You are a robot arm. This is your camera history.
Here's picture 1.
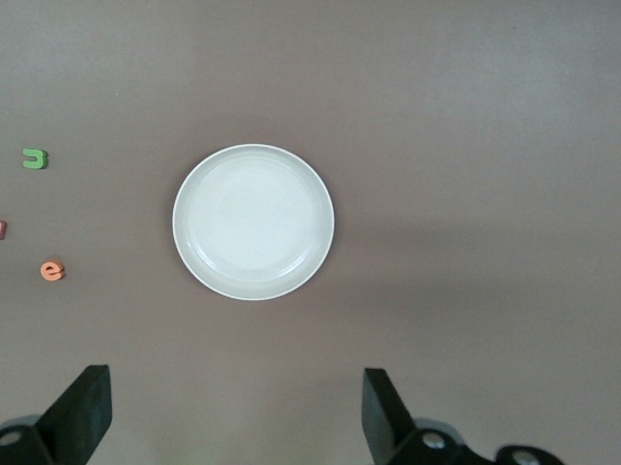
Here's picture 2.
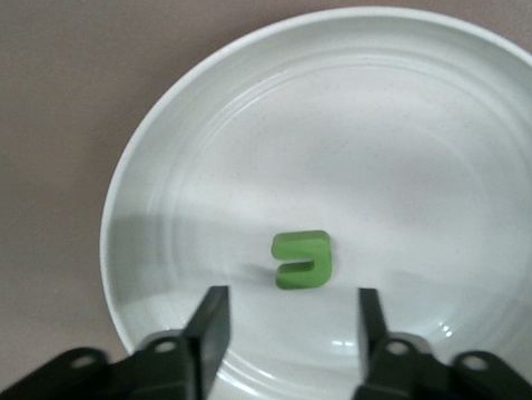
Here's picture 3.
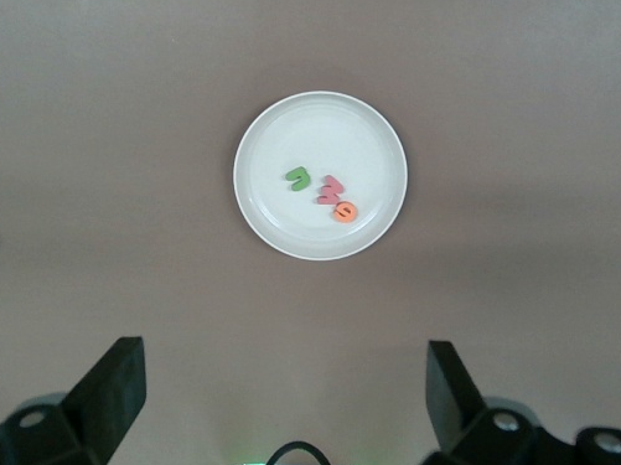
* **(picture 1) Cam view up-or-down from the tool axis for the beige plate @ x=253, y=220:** up
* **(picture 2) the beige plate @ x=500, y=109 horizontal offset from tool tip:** right: 8 cm
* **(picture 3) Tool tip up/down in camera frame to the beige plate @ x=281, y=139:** up
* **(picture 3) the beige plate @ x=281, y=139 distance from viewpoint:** 56 cm
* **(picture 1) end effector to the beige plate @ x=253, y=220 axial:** 39 cm
